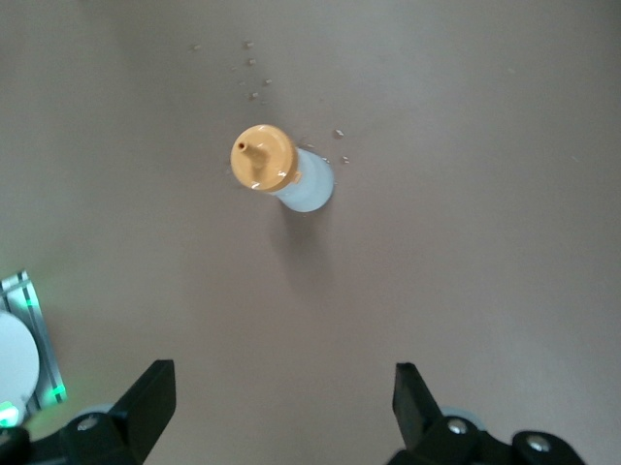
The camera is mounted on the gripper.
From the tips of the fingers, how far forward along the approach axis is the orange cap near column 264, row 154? About 15.0 cm.
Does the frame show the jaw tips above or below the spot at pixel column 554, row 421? Above.
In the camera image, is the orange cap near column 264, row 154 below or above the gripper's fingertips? Above.
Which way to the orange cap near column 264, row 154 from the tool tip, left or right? Left.
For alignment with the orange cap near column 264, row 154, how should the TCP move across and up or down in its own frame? Left 2.7 cm, then up 10.7 cm.
